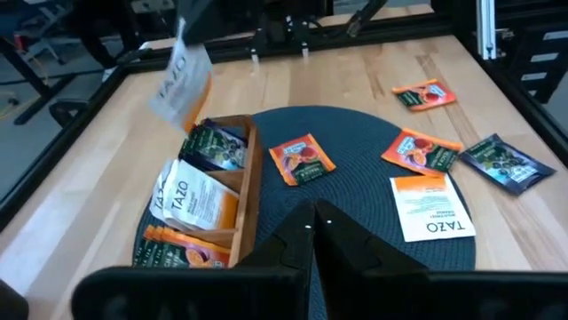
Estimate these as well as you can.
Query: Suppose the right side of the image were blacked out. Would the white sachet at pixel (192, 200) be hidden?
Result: No.
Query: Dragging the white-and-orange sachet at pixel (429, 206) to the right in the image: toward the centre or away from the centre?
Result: Away from the centre.
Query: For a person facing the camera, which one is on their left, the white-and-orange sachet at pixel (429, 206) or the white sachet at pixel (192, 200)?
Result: The white-and-orange sachet.
